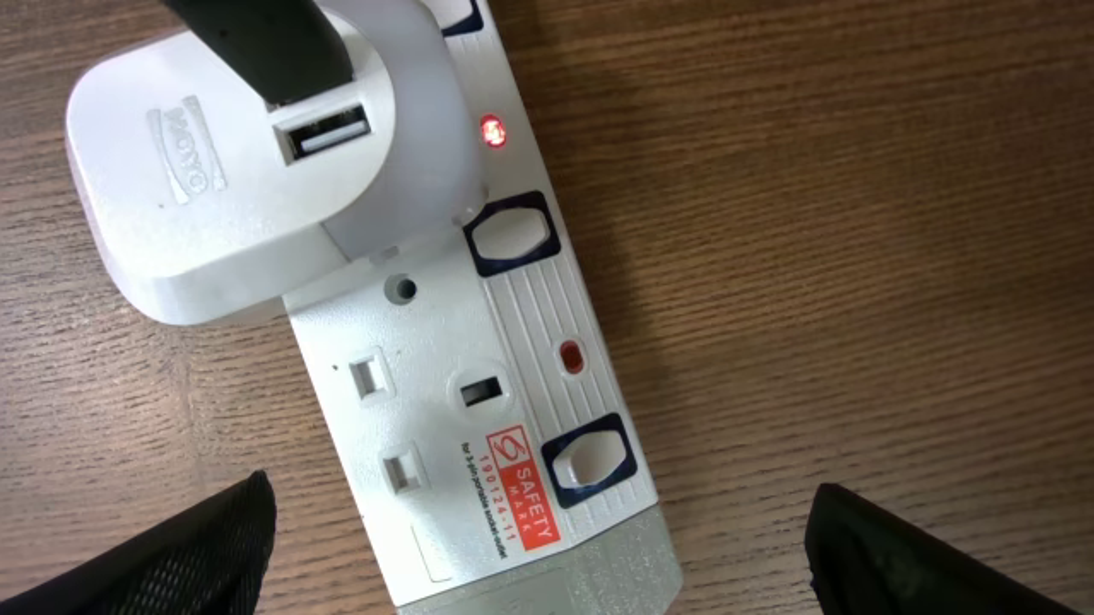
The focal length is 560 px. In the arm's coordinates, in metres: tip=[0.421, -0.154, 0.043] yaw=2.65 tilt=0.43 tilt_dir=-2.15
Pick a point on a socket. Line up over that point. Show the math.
Socket: at (494, 429)
Going straight down, the gripper lands at: (536, 463)
Offset right in the image ≈ -0.009 m
Offset up in the image ≈ 0.008 m
Image right, in the arm's axes = (cos(yaw), sin(yaw)) = (cos(2.65), sin(2.65)) = (-0.882, 0.472)
Image up, in the arm's axes = (-sin(yaw), cos(yaw)) = (-0.472, -0.882)
Move = offset right × image right + offset up × image up = -0.009 × (-0.882, 0.472) + 0.008 × (-0.472, -0.882) = (0.004, -0.011) m
Target = tip + move = (0.421, -0.154) + (0.004, -0.011) = (0.425, -0.165) m
Length of the move = √(0.004² + (-0.011)²) = 0.012 m
Lined up before moving (within 0.02 m)? 0.012 < 0.02, so yes
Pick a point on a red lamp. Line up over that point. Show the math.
Red lamp: at (493, 130)
Going straight down, the gripper lands at: (536, 463)
Offset right in the image ≈ -0.011 m
Offset up in the image ≈ 0.073 m
Image right, in the arm's axes = (cos(yaw), sin(yaw)) = (cos(2.65), sin(2.65)) = (-0.882, 0.472)
Image up, in the arm's axes = (-sin(yaw), cos(yaw)) = (-0.472, -0.882)
Move = offset right × image right + offset up × image up = -0.011 × (-0.882, 0.472) + 0.073 × (-0.472, -0.882) = (-0.025, -0.070) m
Target = tip + move = (0.421, -0.154) + (-0.025, -0.070) = (0.396, -0.224) m
Length of the move = √((-0.025)² + (-0.070)²) = 0.074 m
Lined up before moving (within 0.02 m)? 0.074 ≥ 0.02, so no
